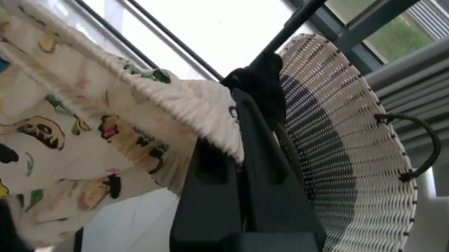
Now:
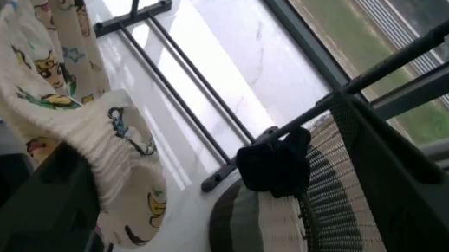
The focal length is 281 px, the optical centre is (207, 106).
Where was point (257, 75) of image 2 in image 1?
[222, 14]
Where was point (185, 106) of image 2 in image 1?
[148, 60]
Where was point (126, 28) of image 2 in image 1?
out of view
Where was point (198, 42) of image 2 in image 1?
out of view
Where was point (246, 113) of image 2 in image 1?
[216, 56]
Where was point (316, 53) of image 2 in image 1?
out of view
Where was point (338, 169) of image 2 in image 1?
[319, 95]
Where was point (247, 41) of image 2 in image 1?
out of view
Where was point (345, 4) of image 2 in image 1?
out of view
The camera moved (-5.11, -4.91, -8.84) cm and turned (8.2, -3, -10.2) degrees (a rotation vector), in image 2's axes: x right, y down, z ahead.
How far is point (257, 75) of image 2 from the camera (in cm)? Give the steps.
In image 1: (222, 14)
Lens distortion: small
With the camera's turn undone = (222, 14) rotated by (-8.2, 3, 10.2) degrees = (248, 61)
Parallax in y = 61 − 75 = -14 px
Pixels from centre = 61 − 106 = -45 px
Depth = (focal length × move down − pixels from centre × move ahead) ÷ parallax = (281 × (-4.91) − (-45) × (-8.84)) ÷ (-14) = (-1379.71 − 397.8) ÷ (-14) = -1777.51 ÷ (-14) = 127.0 cm
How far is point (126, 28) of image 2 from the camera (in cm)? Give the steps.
In image 1: out of view, so can't triangulate
Depth ≈ 113.7 cm
